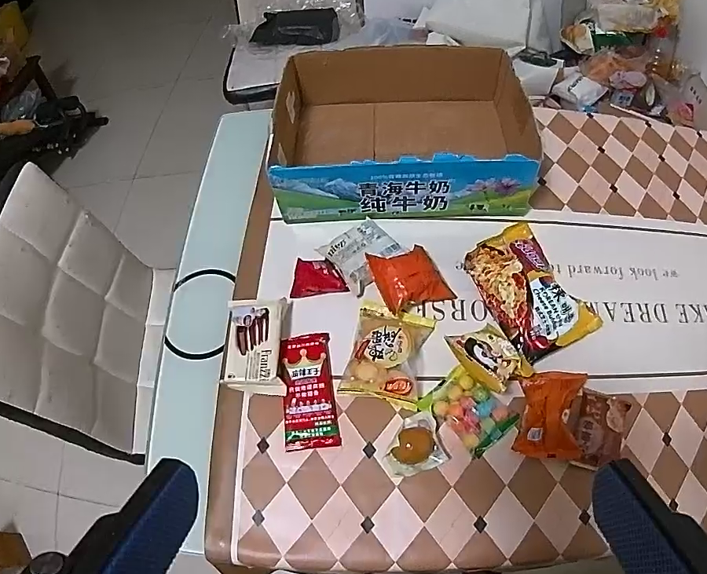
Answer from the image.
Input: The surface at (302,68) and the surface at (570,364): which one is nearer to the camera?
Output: The surface at (570,364).
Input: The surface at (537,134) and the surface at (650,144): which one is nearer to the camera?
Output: The surface at (537,134).
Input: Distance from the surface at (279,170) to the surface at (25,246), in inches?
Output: 17.2 inches.
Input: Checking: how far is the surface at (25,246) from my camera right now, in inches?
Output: 24.6 inches.
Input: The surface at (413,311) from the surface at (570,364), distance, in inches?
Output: 7.9 inches.
